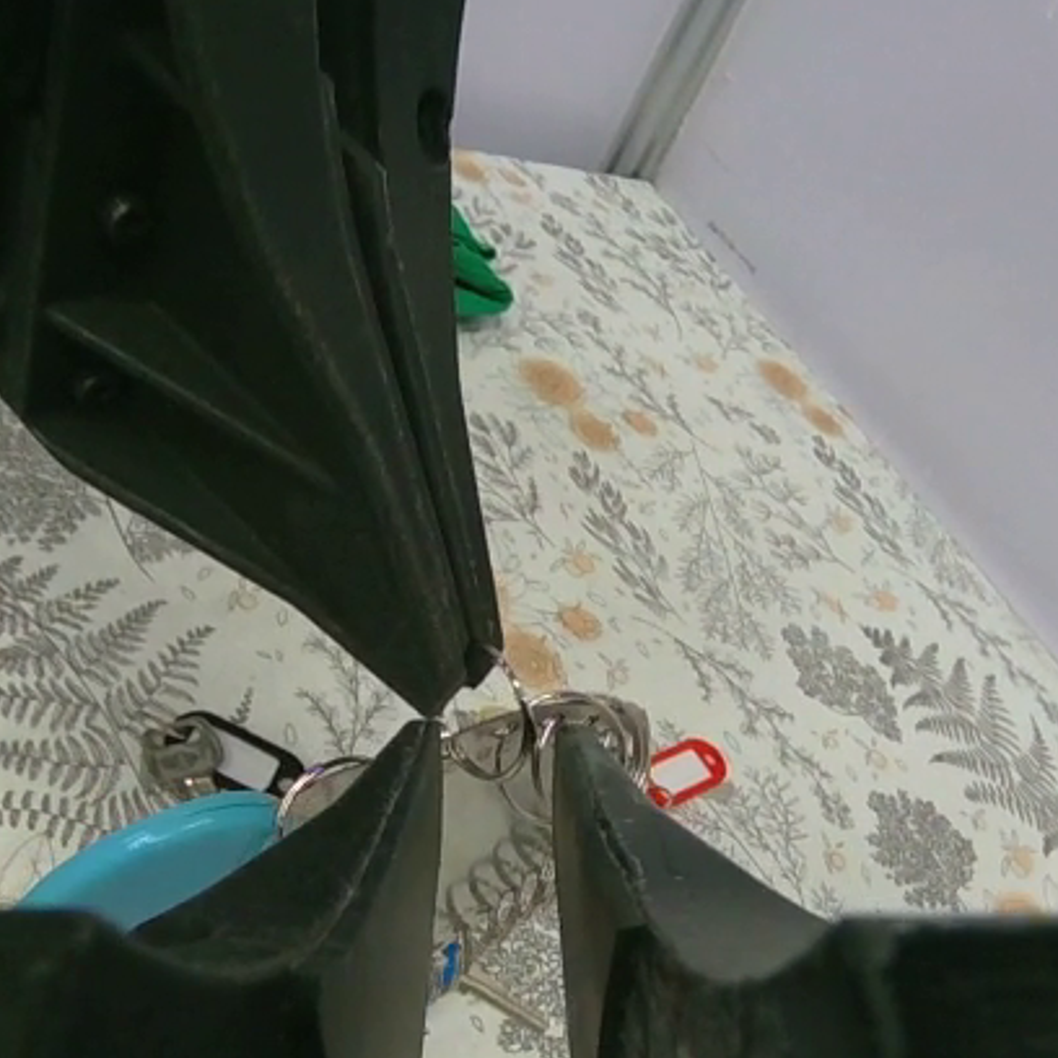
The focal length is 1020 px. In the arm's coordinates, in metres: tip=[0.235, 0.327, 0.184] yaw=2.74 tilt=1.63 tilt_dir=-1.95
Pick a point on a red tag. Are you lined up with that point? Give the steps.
Red tag: at (688, 768)
Going straight down, the gripper lands at: (487, 761)
Gap right in the picture ≈ 0.153 m
Gap up in the picture ≈ 0.152 m
Picture right, in the arm's axes = (cos(yaw), sin(yaw)) = (cos(2.74), sin(2.74)) = (-0.920, 0.391)
Picture up, in the arm's axes = (-sin(yaw), cos(yaw)) = (-0.391, -0.920)
Move = gap right · picture right + gap up · picture up = 0.153 · (-0.920, 0.391) + 0.152 · (-0.391, -0.920) = (-0.200, -0.080) m
Target = tip + move = (0.235, 0.327) + (-0.200, -0.080) = (0.035, 0.247) m
Length of the move = √((-0.200)² + (-0.080)²) = 0.215 m
Lined up (within 0.02 m)? 0.215 ≥ 0.02, so no
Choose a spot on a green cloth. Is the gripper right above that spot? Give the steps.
Green cloth: at (481, 289)
Going straight down, the gripper lands at: (487, 761)
Gap right in the picture ≈ 0.048 m
Gap up in the picture ≈ 0.421 m
Picture right, in the arm's axes = (cos(yaw), sin(yaw)) = (cos(2.74), sin(2.74)) = (-0.920, 0.391)
Picture up, in the arm's axes = (-sin(yaw), cos(yaw)) = (-0.391, -0.920)
Move = gap right · picture right + gap up · picture up = 0.048 · (-0.920, 0.391) + 0.421 · (-0.391, -0.920) = (-0.209, -0.369) m
Target = tip + move = (0.235, 0.327) + (-0.209, -0.369) = (0.026, -0.042) m
Length of the move = √((-0.209)² + (-0.369)²) = 0.424 m
Lined up (within 0.02 m)? 0.424 ≥ 0.02, so no
